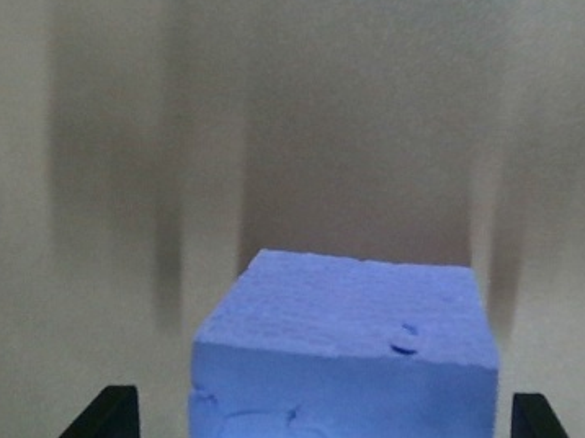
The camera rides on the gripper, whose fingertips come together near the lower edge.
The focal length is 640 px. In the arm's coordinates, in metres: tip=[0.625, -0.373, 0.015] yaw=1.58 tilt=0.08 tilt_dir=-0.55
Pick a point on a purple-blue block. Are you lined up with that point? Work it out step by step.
Purple-blue block: pixel (345, 373)
Where the gripper would land: (326, 424)
Gap right in the picture ≈ 0.008 m
Gap up in the picture ≈ 0.034 m
Picture right, in the arm's axes = (cos(yaw), sin(yaw)) = (cos(1.58), sin(1.58)) = (-0.009, 1.000)
Picture up, in the arm's axes = (-sin(yaw), cos(yaw)) = (-1.000, -0.009)
Move = gap right × picture right + gap up × picture up = 0.008 × (-0.009, 1.000) + 0.034 × (-1.000, -0.009) = (-0.034, 0.008) m
New position = tip + move = (0.625, -0.373) + (-0.034, 0.008) = (0.591, -0.365) m
Distance to move = √((-0.034)² + 0.008²) = 0.035 m
Lined up (within 0.02 m)? 0.035 ≥ 0.02, so no
